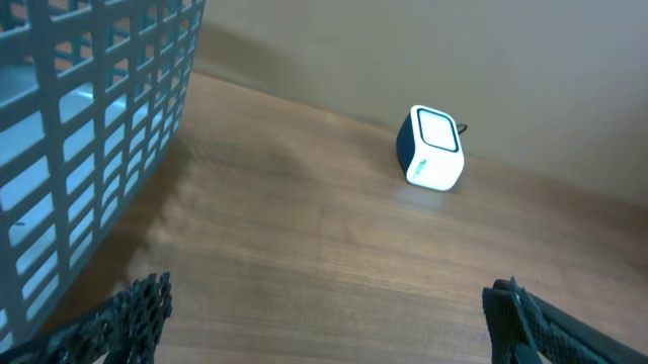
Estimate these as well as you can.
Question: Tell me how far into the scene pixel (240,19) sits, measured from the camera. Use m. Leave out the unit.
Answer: 0.541

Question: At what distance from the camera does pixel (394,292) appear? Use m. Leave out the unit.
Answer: 0.344

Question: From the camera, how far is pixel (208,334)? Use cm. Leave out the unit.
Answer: 25.2

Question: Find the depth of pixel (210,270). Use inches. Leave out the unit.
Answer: 11.6

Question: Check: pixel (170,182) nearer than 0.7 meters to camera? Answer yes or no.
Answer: Yes.

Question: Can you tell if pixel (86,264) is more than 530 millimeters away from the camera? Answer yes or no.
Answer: No.

